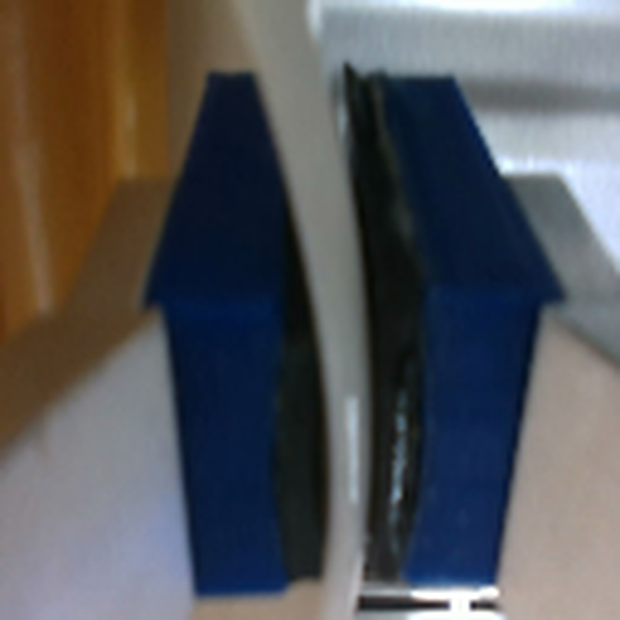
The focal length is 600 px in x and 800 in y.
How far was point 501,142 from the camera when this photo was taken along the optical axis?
0.193 metres

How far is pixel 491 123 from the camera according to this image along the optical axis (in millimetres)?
191

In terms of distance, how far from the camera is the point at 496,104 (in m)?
0.189

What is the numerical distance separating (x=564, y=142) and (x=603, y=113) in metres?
0.013

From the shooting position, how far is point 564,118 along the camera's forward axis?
0.626 ft

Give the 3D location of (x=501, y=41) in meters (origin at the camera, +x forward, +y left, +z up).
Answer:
(0.184, -0.058, 0.061)

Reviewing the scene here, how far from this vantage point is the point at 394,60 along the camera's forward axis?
185mm

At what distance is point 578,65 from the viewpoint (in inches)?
7.31

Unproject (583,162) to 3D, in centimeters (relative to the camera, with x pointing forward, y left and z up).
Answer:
(19.5, -8.8, 3.5)

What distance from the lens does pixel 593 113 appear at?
190mm

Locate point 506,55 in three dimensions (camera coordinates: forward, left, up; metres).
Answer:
(0.185, -0.060, 0.058)

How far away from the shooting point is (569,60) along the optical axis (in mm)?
185

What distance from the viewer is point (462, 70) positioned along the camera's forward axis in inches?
7.33
